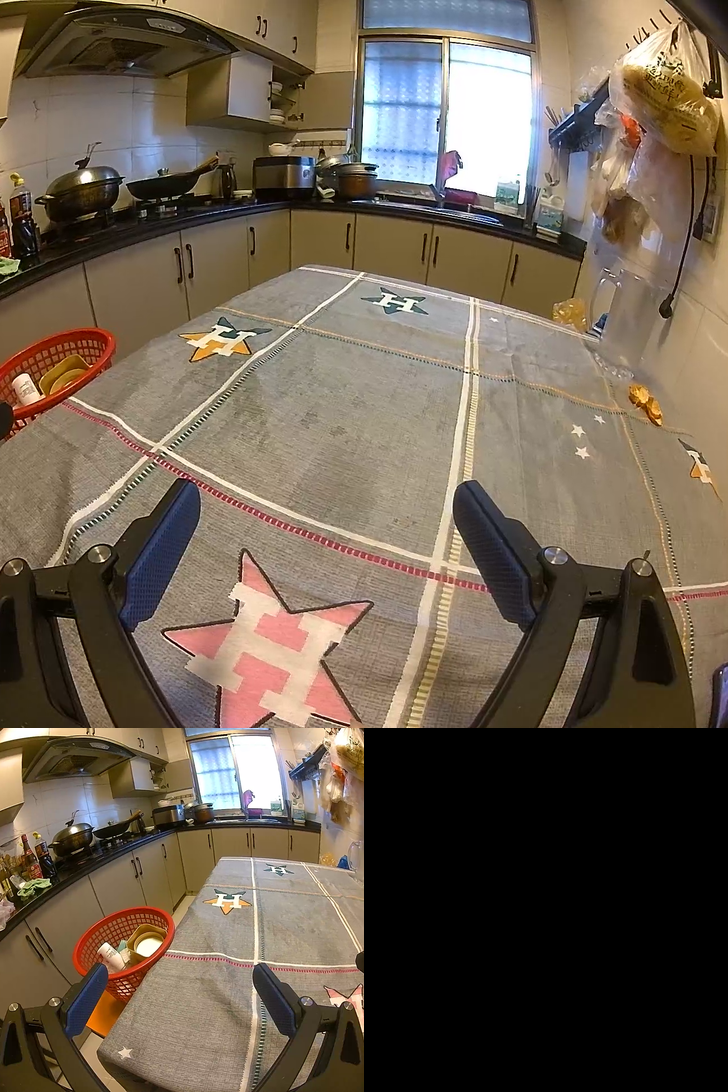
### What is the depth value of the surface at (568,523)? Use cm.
Roughly 19.7 centimeters.

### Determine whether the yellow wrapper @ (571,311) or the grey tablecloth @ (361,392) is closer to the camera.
The grey tablecloth.

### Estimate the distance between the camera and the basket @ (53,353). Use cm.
Roughly 33.6 centimeters.

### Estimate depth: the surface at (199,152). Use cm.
Roughly 147.6 centimeters.

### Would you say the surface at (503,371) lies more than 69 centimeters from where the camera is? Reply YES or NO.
NO.

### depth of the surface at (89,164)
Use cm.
Roughly 89.7 centimeters.

